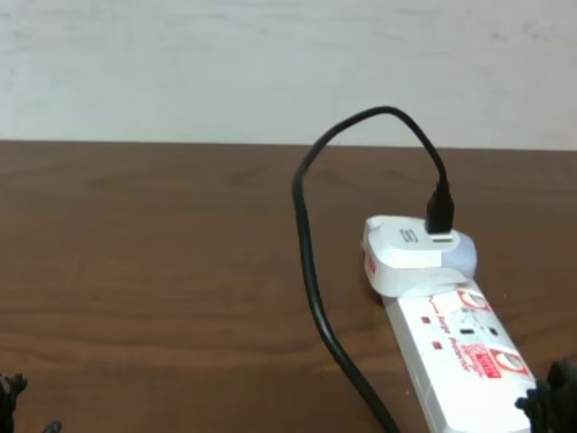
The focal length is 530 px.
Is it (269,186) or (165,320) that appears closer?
(165,320)

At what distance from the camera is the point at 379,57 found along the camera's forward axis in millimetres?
580

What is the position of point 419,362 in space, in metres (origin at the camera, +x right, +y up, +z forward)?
(0.074, -0.084, 0.302)

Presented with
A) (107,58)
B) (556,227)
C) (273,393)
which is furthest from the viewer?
(107,58)

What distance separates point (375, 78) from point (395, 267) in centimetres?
31.0

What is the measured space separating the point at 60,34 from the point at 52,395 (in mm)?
401

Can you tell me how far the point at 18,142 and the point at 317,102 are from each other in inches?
13.54

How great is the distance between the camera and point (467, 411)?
26.8 cm

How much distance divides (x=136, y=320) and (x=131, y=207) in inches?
6.07

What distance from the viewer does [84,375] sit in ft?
0.987

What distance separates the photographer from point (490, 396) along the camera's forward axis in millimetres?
274

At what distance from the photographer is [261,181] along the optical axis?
51.8 cm

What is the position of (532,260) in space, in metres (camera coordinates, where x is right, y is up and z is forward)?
(0.193, -0.036, 0.425)

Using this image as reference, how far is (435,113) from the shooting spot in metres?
0.619

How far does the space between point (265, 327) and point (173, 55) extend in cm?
34.6

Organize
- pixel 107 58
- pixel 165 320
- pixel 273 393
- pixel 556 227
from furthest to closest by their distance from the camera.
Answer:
pixel 107 58, pixel 556 227, pixel 165 320, pixel 273 393

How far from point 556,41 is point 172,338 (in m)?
0.521

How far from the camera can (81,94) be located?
575 mm

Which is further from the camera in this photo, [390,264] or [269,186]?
[269,186]

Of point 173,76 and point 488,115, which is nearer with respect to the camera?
point 173,76

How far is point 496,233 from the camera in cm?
45.8

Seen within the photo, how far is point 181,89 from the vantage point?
581mm

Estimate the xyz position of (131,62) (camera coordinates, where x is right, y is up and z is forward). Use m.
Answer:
(-0.170, 0.167, 0.562)
